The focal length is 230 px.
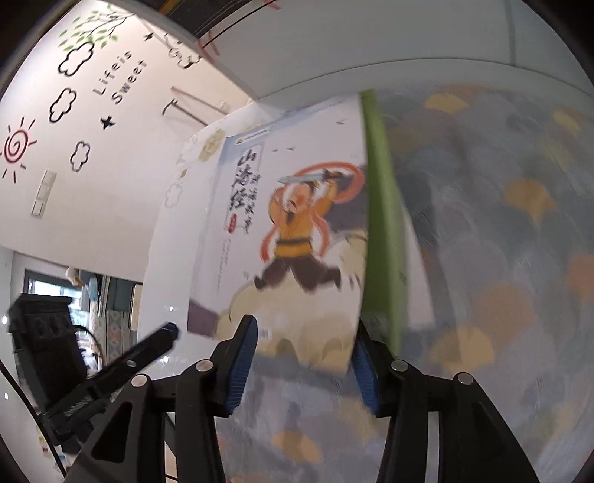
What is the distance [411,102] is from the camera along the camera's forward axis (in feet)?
0.61

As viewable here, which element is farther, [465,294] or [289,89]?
[289,89]

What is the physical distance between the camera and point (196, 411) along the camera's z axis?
55 millimetres

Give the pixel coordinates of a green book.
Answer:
[384,230]

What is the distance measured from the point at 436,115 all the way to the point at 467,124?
1.37 inches

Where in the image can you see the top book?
(290, 238)

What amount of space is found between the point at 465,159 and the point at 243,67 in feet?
1.18

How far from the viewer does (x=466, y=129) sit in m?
0.15

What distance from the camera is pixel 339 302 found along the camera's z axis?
127mm

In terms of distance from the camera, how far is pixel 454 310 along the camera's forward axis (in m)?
0.15

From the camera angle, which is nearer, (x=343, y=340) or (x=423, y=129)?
(x=343, y=340)

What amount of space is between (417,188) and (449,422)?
18.2cm

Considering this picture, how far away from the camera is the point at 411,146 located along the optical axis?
183 mm

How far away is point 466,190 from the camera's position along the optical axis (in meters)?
0.15

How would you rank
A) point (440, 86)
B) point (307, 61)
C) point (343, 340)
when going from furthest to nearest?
1. point (307, 61)
2. point (440, 86)
3. point (343, 340)

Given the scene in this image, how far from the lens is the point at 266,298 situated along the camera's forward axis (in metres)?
0.16

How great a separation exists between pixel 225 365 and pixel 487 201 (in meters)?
0.22

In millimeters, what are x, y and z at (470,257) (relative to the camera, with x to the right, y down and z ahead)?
(140, 1, 145)

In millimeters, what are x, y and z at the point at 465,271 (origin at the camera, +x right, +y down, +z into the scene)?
(135, 12, 146)

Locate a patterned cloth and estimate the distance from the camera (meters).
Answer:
(483, 242), 0.139 meters
